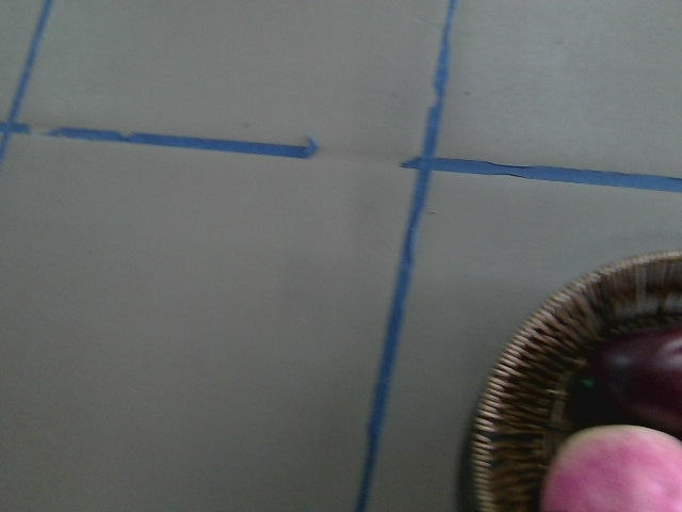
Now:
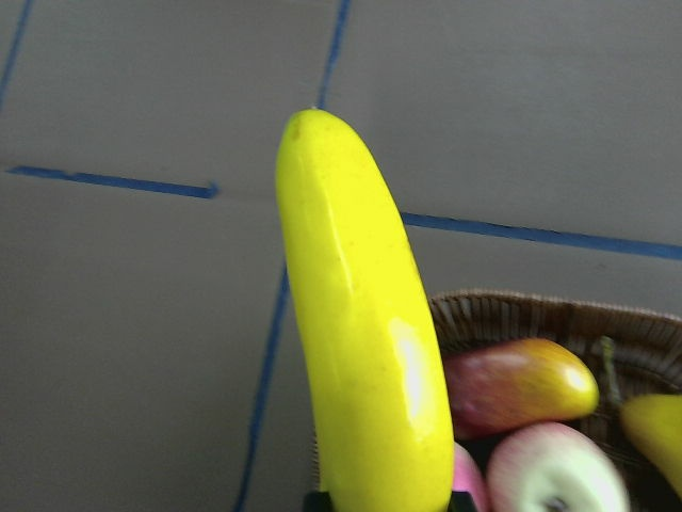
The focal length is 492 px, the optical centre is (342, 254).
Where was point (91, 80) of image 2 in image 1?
out of view
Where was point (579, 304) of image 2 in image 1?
out of view
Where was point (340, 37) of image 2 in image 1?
out of view
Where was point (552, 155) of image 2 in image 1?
[664, 90]
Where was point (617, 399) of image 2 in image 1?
out of view
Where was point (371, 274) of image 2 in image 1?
out of view
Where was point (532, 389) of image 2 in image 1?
out of view
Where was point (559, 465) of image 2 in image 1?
out of view
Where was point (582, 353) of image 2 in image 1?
out of view
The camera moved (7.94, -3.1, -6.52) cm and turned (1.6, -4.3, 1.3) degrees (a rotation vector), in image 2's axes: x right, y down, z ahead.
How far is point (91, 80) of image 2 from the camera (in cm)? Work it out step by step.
Same point in image 1: out of view, so can't triangulate
Estimated depth ≈ 53.8 cm
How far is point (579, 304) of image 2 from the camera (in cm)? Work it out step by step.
Same point in image 1: out of view, so can't triangulate
Estimated depth ≈ 31.9 cm
